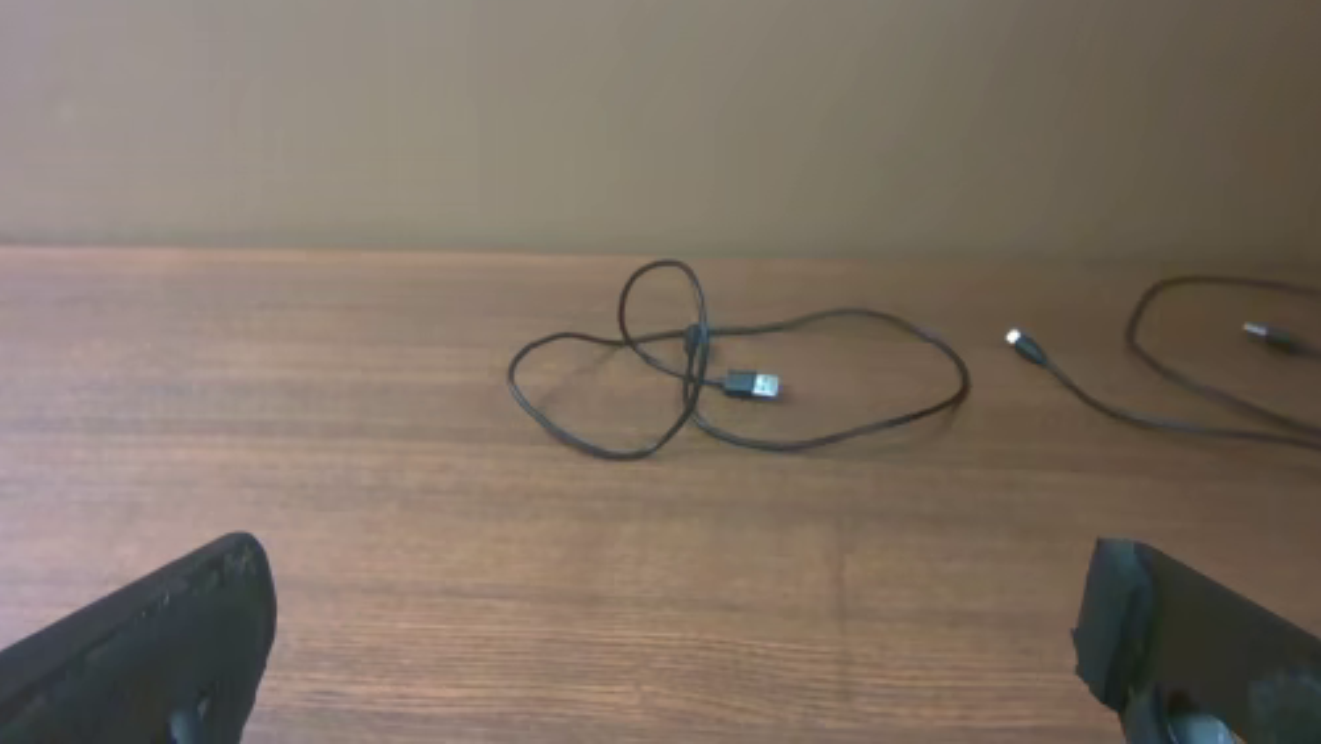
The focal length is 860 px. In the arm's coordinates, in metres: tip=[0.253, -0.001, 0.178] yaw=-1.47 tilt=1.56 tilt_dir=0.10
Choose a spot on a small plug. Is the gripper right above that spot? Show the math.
Small plug: at (747, 386)
Going straight down, the gripper lands: below the image
Error right in the image ≈ 0.032 m
Error up in the image ≈ 0.326 m
Image right, in the arm's axes = (cos(yaw), sin(yaw)) = (cos(-1.47), sin(-1.47)) = (0.101, -0.995)
Image up, in the arm's axes = (-sin(yaw), cos(yaw)) = (0.995, 0.101)
Move = error right × image right + error up × image up = 0.032 × (0.101, -0.995) + 0.326 × (0.995, 0.101) = (0.328, 0.001) m
New position = tip + move = (0.253, -0.001) + (0.328, 0.001) = (0.581, 0.000) m
Distance to move = √(0.328² + 0.001²) = 0.328 m
Lined up (within 0.02 m)? 0.328 ≥ 0.02, so no
